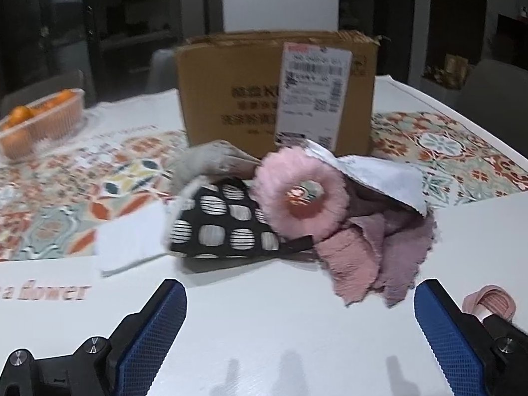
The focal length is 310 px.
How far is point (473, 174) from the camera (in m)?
0.368
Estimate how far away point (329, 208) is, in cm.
24.6
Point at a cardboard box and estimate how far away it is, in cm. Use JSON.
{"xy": [230, 74], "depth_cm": 32.1}
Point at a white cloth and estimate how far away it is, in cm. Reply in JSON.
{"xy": [130, 240], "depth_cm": 25.9}
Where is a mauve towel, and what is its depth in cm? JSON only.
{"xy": [379, 247], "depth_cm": 23.1}
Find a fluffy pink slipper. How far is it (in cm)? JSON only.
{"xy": [302, 197], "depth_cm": 24.4}
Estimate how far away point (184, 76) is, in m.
0.320
